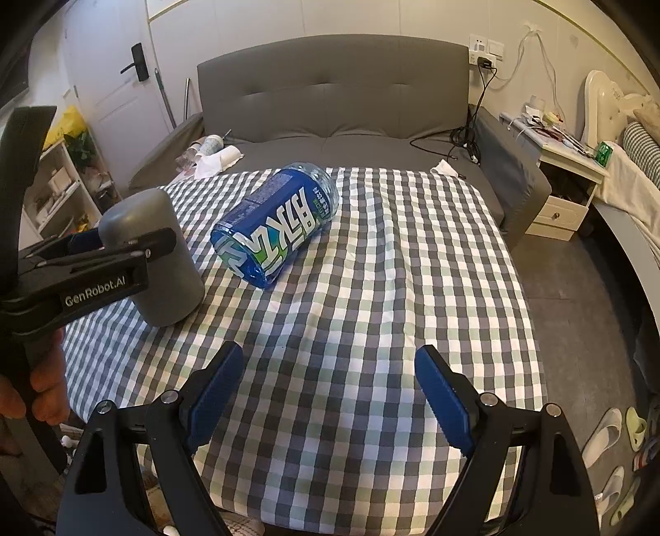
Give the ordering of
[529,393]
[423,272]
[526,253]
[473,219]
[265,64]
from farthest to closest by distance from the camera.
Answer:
[526,253] → [265,64] → [473,219] → [423,272] → [529,393]

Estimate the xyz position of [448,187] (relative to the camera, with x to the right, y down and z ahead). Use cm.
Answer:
(15.6, -11.7, 29.3)

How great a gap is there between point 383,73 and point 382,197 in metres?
0.818

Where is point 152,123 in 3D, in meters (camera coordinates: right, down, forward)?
(-1.041, -0.907, 1.021)

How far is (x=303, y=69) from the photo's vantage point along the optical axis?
2.434 ft

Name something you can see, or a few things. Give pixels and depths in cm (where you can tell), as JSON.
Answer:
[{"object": "nightstand", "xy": [565, 186]}, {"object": "cloth", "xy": [413, 289], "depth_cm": 20.1}]

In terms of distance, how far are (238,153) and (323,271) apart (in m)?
0.848

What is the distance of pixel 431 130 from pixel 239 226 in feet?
3.214

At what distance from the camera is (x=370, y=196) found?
279 millimetres

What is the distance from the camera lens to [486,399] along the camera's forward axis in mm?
67

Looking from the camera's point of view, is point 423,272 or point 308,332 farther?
point 423,272

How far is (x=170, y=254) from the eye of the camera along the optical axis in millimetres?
161

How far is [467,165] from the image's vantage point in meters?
0.717

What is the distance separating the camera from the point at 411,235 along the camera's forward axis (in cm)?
24.3

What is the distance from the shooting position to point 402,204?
0.275 metres

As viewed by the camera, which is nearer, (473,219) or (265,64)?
(473,219)

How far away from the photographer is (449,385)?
7.7cm

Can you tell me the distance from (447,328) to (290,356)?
12.0 centimetres
